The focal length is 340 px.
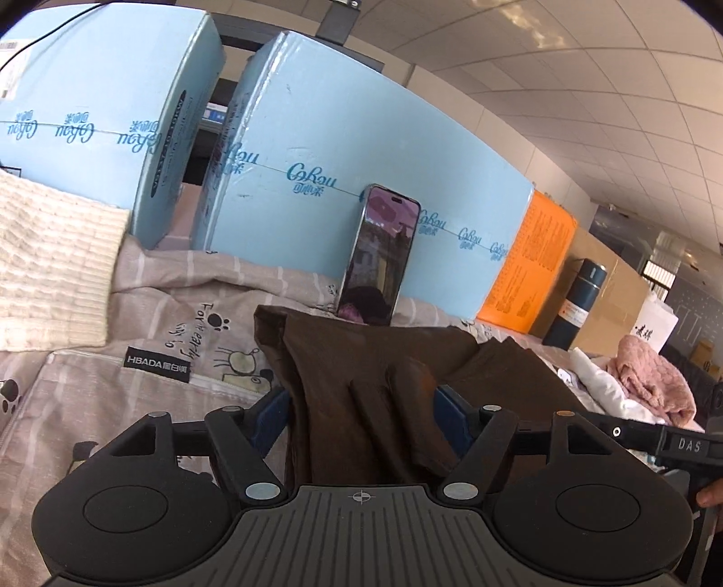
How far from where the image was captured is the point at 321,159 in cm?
31.6

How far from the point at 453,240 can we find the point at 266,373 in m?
0.34

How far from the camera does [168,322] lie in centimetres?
22.8

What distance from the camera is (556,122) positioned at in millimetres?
3172

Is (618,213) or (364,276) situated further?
(618,213)

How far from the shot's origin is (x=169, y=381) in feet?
0.58

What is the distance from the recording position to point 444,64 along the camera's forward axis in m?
3.09

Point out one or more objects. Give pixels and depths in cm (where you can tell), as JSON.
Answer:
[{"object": "dark brown soft garment", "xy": [375, 361]}, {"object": "long light-blue cardboard boxes", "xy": [316, 149], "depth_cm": 30.8}]

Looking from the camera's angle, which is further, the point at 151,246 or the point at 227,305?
the point at 151,246

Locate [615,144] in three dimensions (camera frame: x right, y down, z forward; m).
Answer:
(2.892, -1.902, 2.703)

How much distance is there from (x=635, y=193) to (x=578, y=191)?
4.706 feet

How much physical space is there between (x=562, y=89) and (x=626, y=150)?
114.9 cm

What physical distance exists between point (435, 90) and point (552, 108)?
1.54 m

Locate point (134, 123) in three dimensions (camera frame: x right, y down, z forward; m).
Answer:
(-0.215, -0.175, 0.227)

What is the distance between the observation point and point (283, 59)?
0.24m

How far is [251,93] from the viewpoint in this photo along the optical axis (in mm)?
256

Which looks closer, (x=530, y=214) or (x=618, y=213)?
(x=530, y=214)

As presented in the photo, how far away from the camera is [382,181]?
363mm
